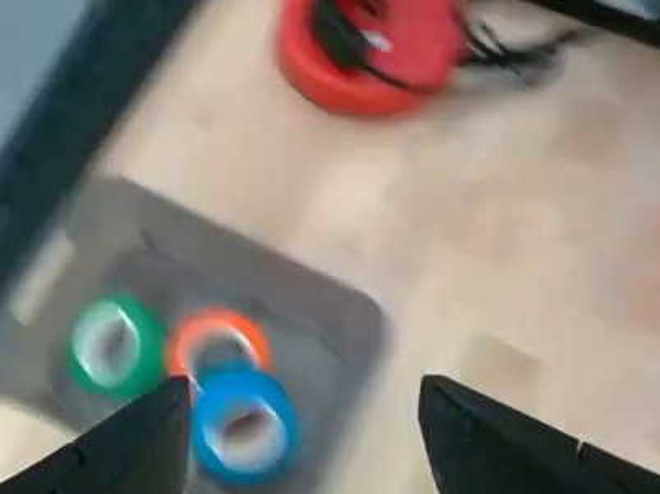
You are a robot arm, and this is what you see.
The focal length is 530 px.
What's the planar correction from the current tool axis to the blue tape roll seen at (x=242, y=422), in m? Shift 0.017 meters to the left and 0.110 meters down.
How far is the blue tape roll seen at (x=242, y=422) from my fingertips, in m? 0.195 meters, roughly.
